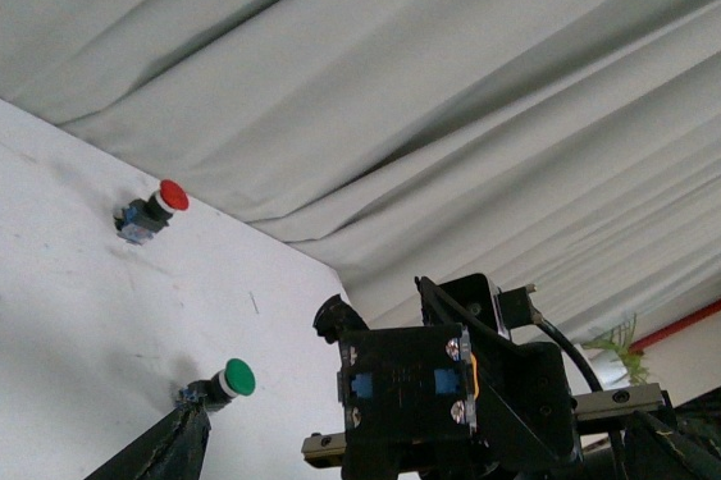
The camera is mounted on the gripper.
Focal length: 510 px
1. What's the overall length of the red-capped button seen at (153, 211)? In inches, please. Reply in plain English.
Measured along its longest side, the red-capped button seen at (153, 211) is about 3.2 in.
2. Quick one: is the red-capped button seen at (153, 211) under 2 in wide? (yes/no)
yes
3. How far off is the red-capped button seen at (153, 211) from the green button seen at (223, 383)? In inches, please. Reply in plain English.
Measured point to point, the green button seen at (223, 383) and the red-capped button seen at (153, 211) are 8.0 in apart.
